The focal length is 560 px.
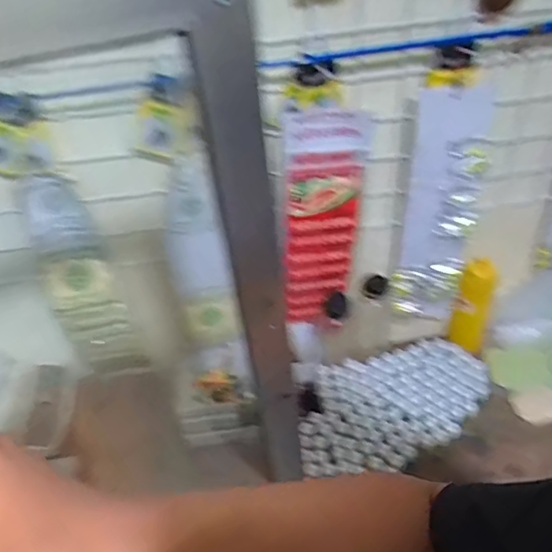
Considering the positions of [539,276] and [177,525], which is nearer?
[177,525]

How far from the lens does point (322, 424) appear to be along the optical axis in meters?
0.859

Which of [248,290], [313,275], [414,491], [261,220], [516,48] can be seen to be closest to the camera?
[261,220]

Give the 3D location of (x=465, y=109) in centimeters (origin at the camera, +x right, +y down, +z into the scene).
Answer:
(23.8, -21.0, 69.9)

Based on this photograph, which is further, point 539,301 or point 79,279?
point 539,301

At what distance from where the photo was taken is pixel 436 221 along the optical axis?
815 millimetres

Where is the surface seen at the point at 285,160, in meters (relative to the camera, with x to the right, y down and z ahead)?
(0.012, -0.149, 0.717)

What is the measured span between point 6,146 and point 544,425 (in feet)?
2.835

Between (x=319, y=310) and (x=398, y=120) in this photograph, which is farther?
(x=319, y=310)

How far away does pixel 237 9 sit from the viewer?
22.7 centimetres

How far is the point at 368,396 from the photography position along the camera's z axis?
2.929 ft

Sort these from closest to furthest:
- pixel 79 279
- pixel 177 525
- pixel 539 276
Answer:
pixel 177 525 < pixel 79 279 < pixel 539 276

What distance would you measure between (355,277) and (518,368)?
1.209ft

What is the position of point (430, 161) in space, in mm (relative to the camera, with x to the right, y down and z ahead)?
(208, -154, 751)

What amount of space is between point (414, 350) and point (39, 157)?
2.137 feet

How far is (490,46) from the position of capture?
71.9cm

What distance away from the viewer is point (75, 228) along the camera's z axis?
733mm

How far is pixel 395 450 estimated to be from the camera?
828 millimetres

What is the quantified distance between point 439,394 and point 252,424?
299 mm

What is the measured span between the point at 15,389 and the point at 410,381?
0.613 m

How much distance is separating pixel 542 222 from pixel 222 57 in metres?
0.764

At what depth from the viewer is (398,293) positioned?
914 mm

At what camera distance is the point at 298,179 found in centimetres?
73.3
